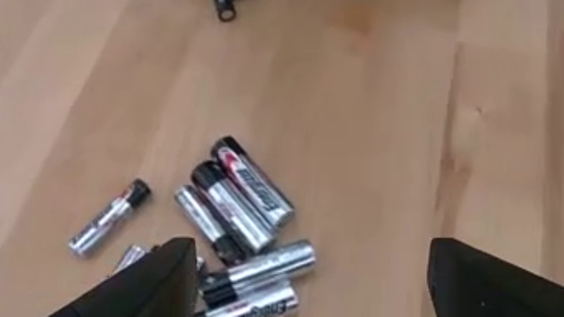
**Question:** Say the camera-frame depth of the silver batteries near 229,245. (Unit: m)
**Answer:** 0.232 m.

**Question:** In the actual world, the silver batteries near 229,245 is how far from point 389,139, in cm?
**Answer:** 9.6 cm.

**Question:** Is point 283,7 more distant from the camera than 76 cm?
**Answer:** No.

